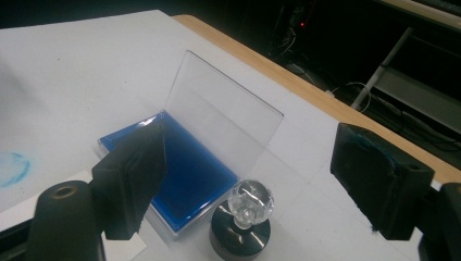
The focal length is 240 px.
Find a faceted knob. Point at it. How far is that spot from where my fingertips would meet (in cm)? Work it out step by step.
Where the fingertips would meet: at (248, 144), depth ≈ 11.2 cm
Faceted knob: at (250, 199), depth ≈ 16.7 cm
Ahead = object depth − fingertip depth = 16.7 − 11.2 = 5.5 cm
Right of the fingertips ≈ 0.6 cm
Down from the fingertips ≈ 4.2 cm
Total distance = √(ahead² + right² + down²) = √(5.5² + 0.6² + 4.2²) = 6.9 cm
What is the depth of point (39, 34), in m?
0.401
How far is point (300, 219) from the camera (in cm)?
24.7
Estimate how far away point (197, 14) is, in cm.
136.9
